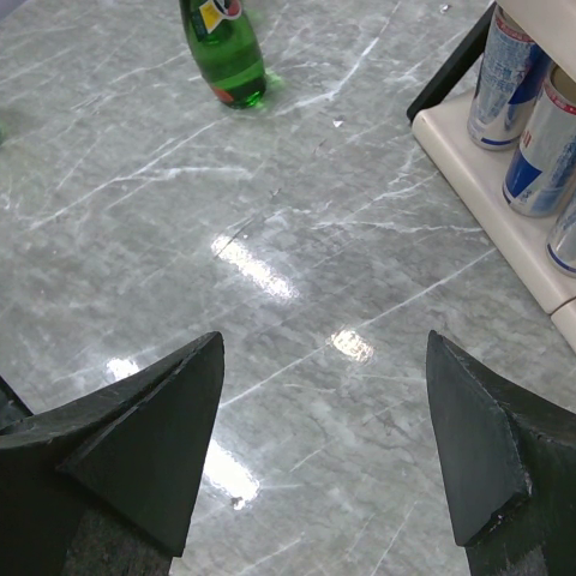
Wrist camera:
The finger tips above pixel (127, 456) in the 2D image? Yes
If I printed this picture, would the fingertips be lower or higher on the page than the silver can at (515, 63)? Lower
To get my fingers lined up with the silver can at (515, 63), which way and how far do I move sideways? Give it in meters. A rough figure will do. Right by 0.13 m
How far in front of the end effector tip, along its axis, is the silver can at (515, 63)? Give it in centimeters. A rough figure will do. 27 cm
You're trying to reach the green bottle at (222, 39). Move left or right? Left
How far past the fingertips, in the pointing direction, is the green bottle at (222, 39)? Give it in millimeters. 386 mm
